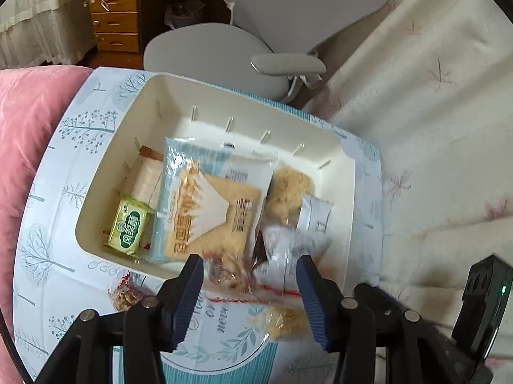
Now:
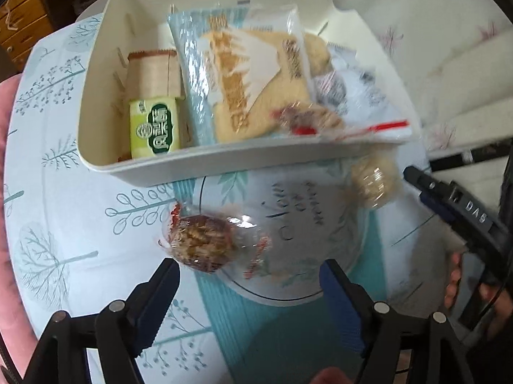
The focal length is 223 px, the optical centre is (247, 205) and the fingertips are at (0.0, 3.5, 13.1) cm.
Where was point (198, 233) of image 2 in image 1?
[130, 299]
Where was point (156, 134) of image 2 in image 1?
[126, 232]
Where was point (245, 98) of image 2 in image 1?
[189, 235]
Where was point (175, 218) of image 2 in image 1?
[124, 281]
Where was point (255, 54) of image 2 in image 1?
[209, 205]
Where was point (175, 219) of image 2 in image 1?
[123, 282]
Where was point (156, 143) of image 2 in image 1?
[124, 238]
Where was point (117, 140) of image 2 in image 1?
[108, 215]
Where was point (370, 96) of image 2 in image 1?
[291, 268]
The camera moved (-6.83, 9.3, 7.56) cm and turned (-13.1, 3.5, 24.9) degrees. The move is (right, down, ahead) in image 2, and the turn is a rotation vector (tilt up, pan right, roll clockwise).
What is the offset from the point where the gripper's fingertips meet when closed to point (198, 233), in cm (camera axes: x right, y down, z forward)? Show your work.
Same point in image 1: (130, 299)
Lens distortion: too large to triangulate
Estimated depth ~ 16.8 cm
Right of the camera = (x - centre x) * depth / focal length = (198 - 247) * 16.8 / 223 = -3.7 cm
Down from the camera = (y - centre y) * depth / focal length = (233 - 205) * 16.8 / 223 = 2.1 cm
Offset = (right, down, depth) - fingertips = (-3.7, 2.1, 16.8) - (0.0, 3.5, 13.1) = (-3.7, -1.4, 3.7) cm
Would the fingertips close on that exact spot? no
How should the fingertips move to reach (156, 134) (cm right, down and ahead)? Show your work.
Same point in image 1: (126, 232)
Lens distortion: too large to triangulate
Estimated depth ~ 15.2 cm
Right of the camera ~ -6.9 cm
Down from the camera ~ -5.3 cm
Offset = (right, down, depth) - fingertips = (-6.9, -5.3, 15.2) - (0.0, 3.5, 13.1) = (-6.9, -8.8, 2.1) cm
Would the fingertips close on that exact spot? no
